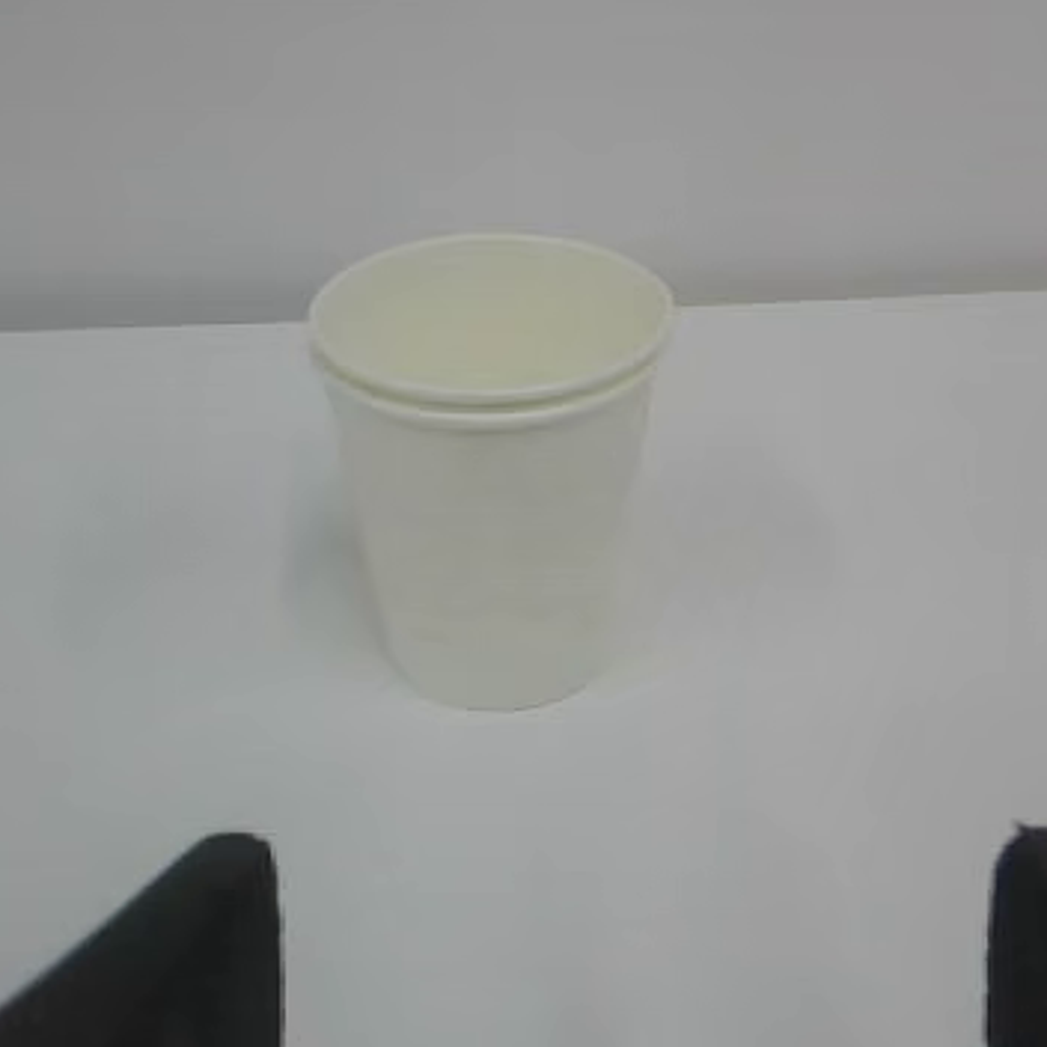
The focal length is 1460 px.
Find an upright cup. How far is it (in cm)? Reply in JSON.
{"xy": [489, 468], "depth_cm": 27.6}
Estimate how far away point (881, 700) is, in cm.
32.8
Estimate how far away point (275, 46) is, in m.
0.446
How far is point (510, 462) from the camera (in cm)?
27.6
